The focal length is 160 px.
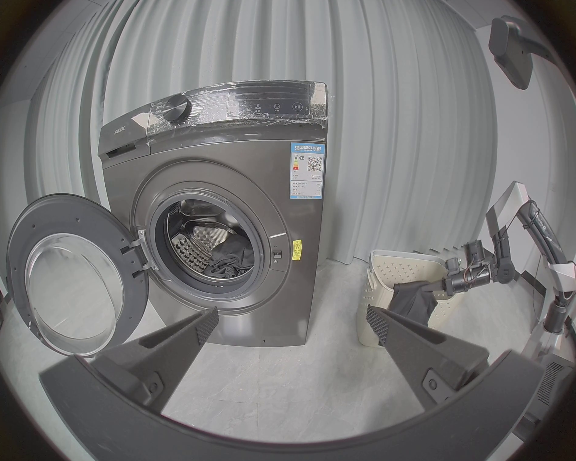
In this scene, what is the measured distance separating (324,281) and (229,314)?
648 millimetres

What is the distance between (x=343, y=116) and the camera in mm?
769

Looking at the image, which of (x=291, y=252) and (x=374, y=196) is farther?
(x=374, y=196)

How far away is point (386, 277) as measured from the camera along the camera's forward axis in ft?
2.109

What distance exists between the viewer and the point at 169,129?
236 mm

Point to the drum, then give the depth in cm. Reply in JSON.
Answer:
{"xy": [207, 239], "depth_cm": 68.6}

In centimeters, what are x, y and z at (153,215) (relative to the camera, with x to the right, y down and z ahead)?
(-33.8, -3.7, 32.3)

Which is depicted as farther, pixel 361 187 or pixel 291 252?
pixel 361 187

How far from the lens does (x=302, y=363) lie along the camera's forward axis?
49.9 centimetres

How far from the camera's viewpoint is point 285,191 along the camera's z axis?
0.314 meters

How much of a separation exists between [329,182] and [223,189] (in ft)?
2.263

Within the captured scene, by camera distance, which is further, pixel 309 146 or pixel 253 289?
pixel 253 289

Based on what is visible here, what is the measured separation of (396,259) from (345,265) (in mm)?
517

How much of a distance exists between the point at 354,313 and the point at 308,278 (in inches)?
20.48

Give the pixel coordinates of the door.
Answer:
(70, 274)

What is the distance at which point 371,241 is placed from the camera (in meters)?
1.039

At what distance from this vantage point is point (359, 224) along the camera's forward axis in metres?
0.993

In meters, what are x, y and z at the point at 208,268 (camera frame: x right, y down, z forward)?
(-0.286, 0.139, 0.528)

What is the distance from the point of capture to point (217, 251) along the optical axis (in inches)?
21.80
